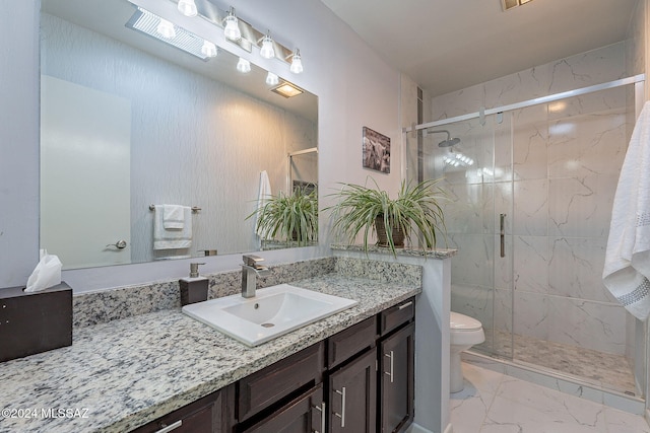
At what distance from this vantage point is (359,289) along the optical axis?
145 cm

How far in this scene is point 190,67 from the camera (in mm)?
1241

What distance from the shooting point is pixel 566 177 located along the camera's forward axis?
2578 mm

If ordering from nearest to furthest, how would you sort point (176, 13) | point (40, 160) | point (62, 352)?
point (62, 352) < point (40, 160) < point (176, 13)

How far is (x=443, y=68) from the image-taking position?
8.92ft

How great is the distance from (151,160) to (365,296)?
41.6 inches

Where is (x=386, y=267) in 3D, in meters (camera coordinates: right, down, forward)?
(0.35, 0.29, 1.63)

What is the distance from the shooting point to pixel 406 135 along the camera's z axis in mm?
2787

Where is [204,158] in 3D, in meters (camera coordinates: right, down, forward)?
(-0.53, -0.26, 1.28)

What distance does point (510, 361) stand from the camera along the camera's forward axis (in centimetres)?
222

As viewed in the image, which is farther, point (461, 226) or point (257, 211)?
point (461, 226)

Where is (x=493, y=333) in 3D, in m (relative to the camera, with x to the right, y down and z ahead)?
(1.41, 0.98, 2.42)

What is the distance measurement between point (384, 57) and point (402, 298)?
2113 millimetres

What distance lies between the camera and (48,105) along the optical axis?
0.90 meters

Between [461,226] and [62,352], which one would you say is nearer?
[62,352]

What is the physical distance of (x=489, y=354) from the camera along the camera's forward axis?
7.67ft

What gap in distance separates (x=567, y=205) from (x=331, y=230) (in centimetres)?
221

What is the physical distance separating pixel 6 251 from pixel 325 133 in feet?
5.10

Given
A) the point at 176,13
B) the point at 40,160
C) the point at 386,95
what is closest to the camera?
the point at 40,160

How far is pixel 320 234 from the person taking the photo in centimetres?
185

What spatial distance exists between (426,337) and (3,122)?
1828mm

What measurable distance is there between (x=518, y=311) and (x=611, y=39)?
8.01 ft

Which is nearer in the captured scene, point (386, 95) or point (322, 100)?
point (322, 100)
